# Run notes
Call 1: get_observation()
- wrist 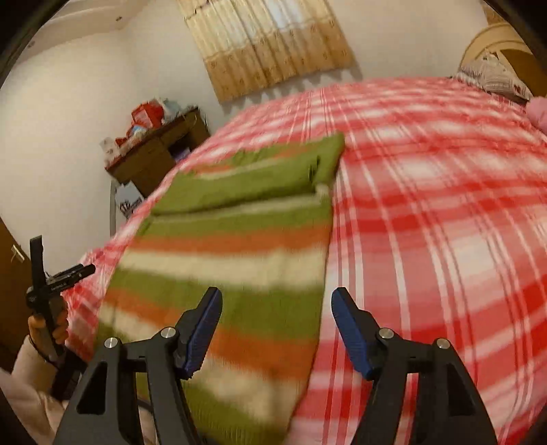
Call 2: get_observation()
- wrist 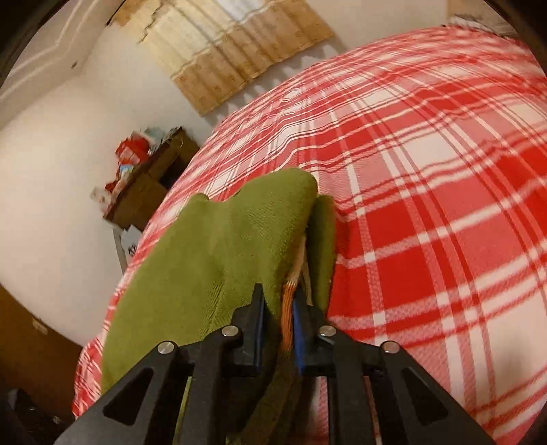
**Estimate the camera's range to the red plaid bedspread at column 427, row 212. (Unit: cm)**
Approximately 11.1 cm.

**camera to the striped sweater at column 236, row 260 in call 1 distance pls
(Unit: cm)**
Approximately 24.0 cm.

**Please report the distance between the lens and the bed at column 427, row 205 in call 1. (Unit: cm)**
Approximately 19.2 cm.

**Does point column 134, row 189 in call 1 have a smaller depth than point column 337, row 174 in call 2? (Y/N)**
N.

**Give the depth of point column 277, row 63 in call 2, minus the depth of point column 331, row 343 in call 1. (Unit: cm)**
123.3 cm.

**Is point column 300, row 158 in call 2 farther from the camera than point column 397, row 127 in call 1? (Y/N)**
N.

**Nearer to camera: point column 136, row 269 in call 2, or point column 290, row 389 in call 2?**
Point column 290, row 389 in call 2.

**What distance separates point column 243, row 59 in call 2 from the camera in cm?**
Approximately 130.0 cm.

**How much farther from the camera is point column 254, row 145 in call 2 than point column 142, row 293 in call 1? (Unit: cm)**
12.5 cm.

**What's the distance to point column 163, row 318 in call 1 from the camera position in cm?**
Approximately 22.1 cm.

